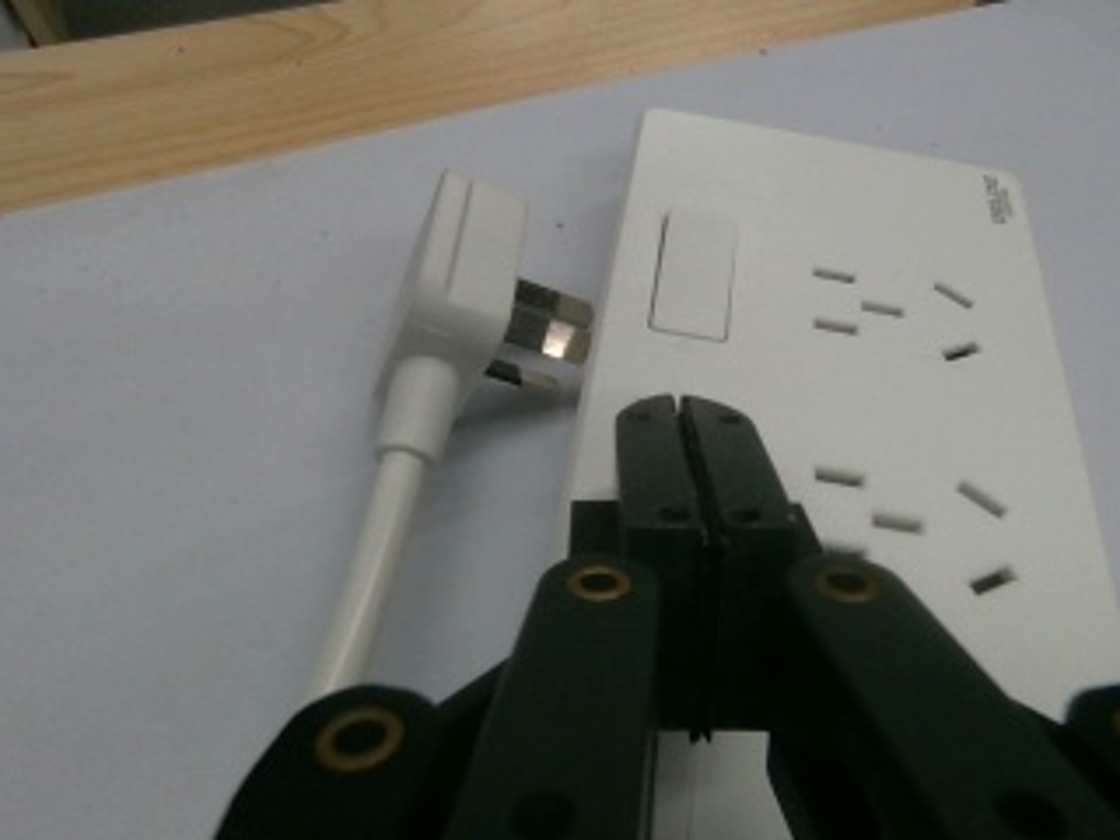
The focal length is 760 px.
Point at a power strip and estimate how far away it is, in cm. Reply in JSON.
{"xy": [827, 302], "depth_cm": 14.0}
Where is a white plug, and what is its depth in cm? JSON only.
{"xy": [467, 306], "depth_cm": 12.1}
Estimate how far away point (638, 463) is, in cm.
8.8
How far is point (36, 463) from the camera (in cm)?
13.6
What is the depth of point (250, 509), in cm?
13.5
